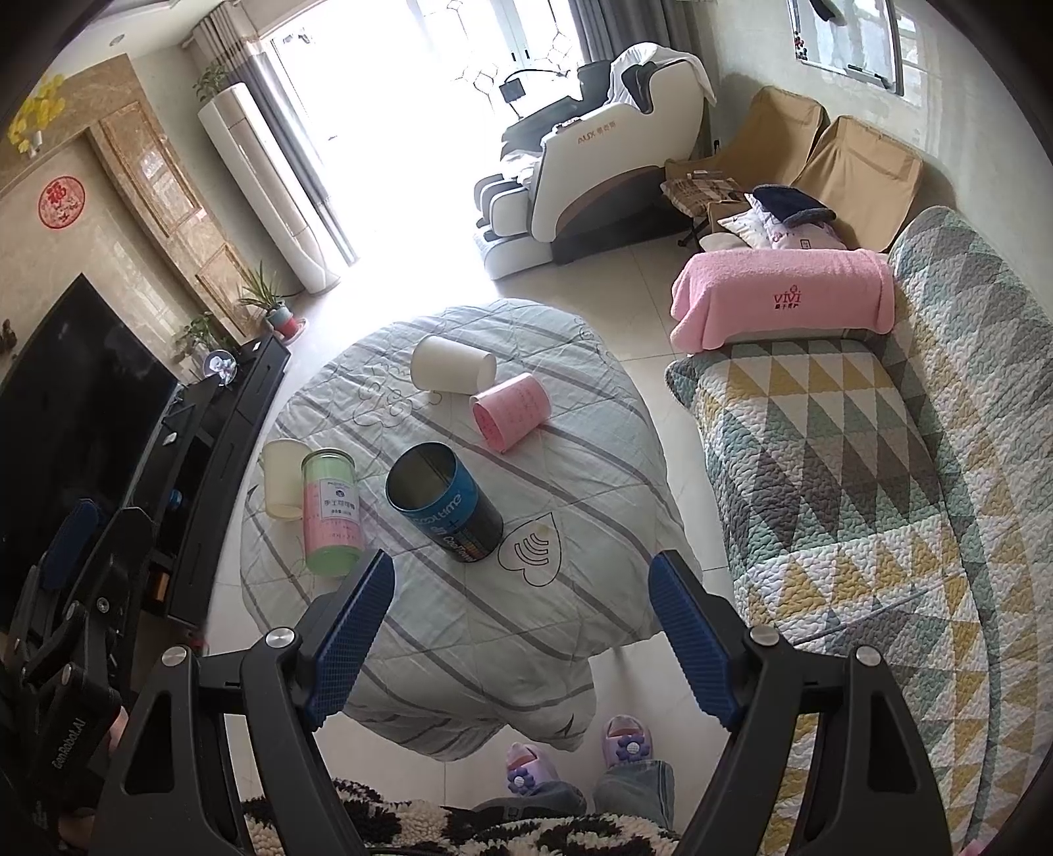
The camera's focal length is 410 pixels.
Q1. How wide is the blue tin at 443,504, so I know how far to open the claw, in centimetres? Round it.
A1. ~6cm

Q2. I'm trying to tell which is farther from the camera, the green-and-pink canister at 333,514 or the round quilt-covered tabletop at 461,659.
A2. The green-and-pink canister

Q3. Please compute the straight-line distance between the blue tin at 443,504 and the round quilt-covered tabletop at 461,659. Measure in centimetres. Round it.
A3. ~15cm

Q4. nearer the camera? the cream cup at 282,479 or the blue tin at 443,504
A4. The blue tin

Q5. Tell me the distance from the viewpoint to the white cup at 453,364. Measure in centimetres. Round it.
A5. ~46cm

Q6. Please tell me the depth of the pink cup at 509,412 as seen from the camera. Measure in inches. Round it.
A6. ~16in

